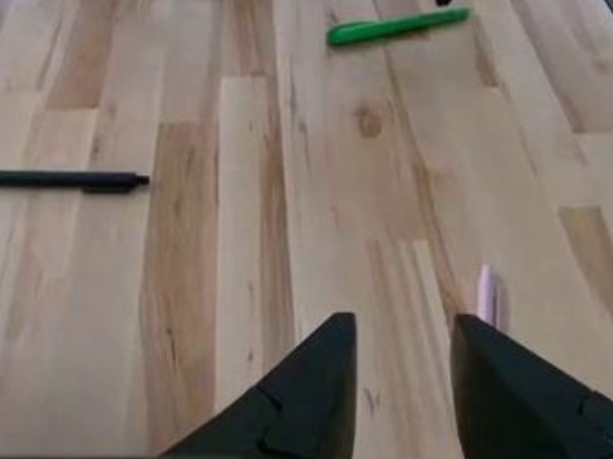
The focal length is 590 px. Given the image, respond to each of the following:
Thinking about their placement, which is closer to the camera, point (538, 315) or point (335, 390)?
point (335, 390)

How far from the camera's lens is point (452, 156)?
1.378 ft

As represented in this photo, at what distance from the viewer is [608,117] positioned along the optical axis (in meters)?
0.44

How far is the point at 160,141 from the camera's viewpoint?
0.43 meters

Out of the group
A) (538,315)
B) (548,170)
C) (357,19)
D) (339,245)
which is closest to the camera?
(538,315)

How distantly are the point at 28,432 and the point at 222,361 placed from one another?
0.10m

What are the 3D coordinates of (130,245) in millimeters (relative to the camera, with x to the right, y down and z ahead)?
(-107, 10, 375)

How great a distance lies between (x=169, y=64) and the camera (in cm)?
48.0

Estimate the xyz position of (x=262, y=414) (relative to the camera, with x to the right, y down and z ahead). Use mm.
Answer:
(-5, 21, 68)

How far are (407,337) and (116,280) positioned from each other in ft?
0.57

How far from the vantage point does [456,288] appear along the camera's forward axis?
0.35 m

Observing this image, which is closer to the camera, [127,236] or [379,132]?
[127,236]

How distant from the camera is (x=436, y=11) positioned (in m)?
0.51

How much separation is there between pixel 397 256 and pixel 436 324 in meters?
0.05

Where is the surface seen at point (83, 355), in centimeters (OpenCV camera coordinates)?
(-12.0, 6.9, 33.2)

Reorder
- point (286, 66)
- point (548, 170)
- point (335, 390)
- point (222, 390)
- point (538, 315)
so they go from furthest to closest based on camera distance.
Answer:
point (286, 66) → point (548, 170) → point (538, 315) → point (222, 390) → point (335, 390)

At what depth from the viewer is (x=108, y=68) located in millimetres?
478

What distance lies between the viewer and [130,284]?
359 millimetres

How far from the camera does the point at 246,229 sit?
383 millimetres

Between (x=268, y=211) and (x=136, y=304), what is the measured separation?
0.328 ft

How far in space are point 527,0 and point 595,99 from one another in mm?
140

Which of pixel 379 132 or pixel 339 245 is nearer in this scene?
pixel 339 245

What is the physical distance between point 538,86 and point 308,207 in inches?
8.83
